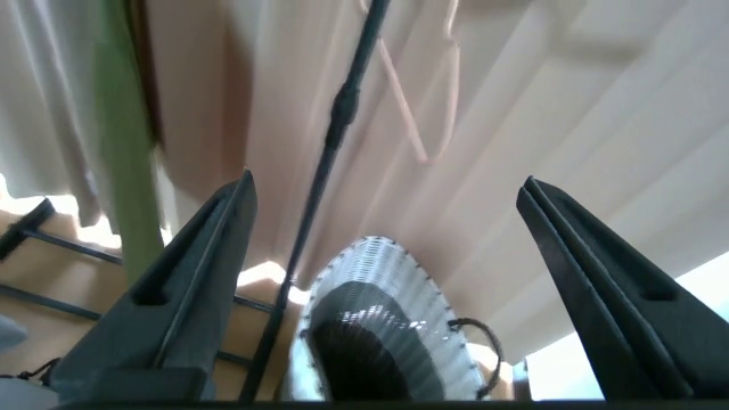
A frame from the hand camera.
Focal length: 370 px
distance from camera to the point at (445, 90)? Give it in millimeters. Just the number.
623
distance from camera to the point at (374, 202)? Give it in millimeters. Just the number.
832
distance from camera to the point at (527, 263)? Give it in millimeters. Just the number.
908
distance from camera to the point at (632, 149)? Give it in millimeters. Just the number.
657
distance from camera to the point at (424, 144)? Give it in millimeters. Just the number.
709
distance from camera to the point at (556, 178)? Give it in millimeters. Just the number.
724
